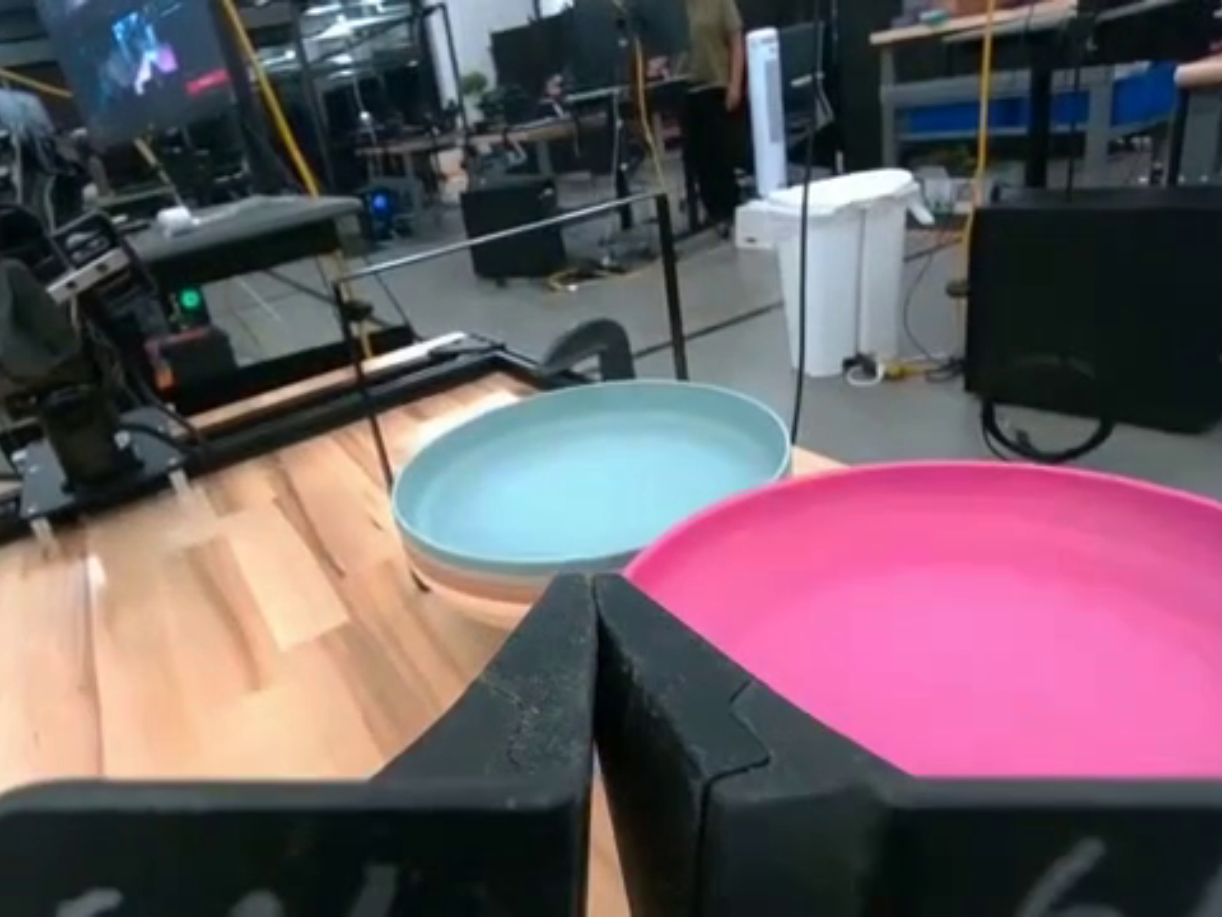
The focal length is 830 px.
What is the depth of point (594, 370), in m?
0.75
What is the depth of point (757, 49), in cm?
443.5
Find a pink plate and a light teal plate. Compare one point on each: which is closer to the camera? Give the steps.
Pink plate: pixel (1024, 620), depth ~ 26.4 cm
Light teal plate: pixel (543, 492), depth ~ 43.9 cm
Compare the depths: 26.4 < 43.9
Closer: pink plate
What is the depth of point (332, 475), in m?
0.66
